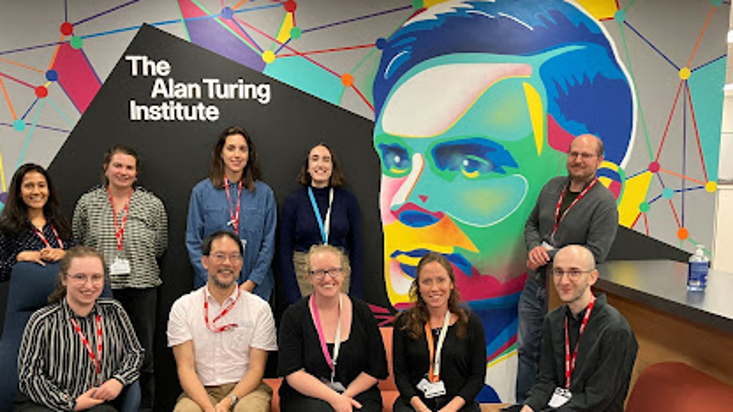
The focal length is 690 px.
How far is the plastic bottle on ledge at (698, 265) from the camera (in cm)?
305.4
